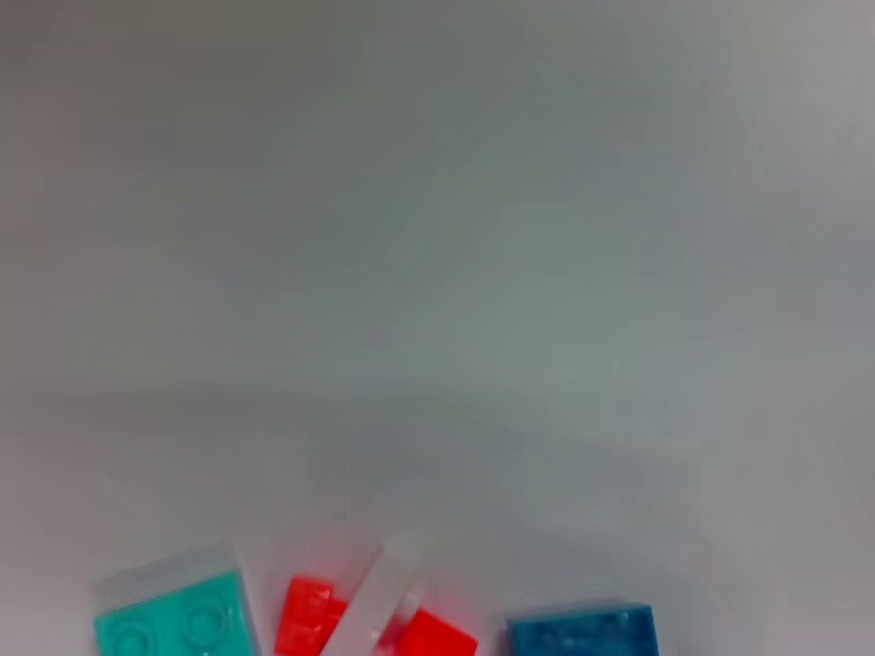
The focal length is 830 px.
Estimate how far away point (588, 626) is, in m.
0.18
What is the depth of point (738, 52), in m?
0.23
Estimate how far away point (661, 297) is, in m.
0.21
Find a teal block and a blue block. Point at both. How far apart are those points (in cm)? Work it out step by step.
Teal block: pixel (179, 630), depth ≈ 17.9 cm
Blue block: pixel (584, 636), depth ≈ 18.5 cm
Difference in the image plane ≈ 8.7 cm
Depth difference = 18.5 - 17.9 = 0.6 cm
Straight-line distance = √(difference in the image plane² + depth difference²) = √(8.7² + 0.6²) = 8.7 cm
